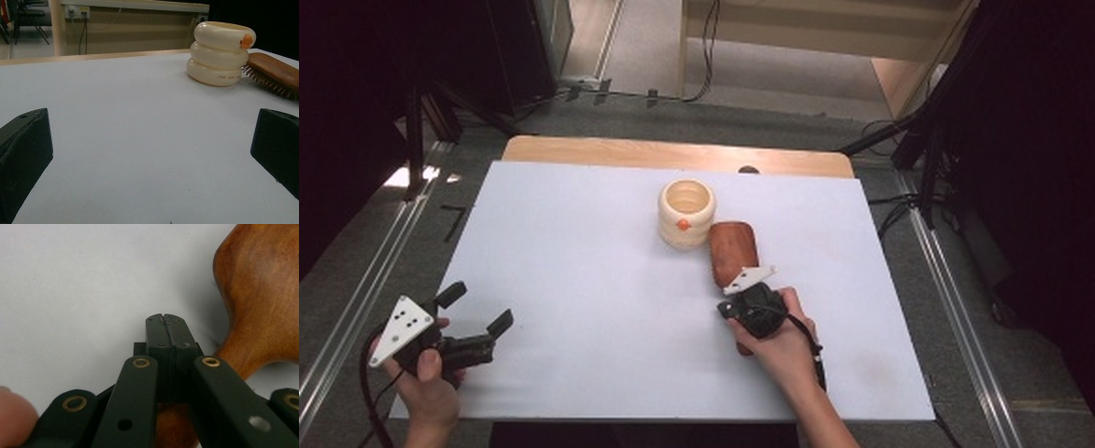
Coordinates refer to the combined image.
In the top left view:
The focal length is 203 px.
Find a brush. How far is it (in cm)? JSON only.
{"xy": [280, 74], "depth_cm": 34.3}
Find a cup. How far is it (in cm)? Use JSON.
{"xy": [218, 52], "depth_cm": 33.1}
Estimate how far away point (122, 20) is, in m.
1.606
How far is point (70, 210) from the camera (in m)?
0.144
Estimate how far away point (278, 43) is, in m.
1.173
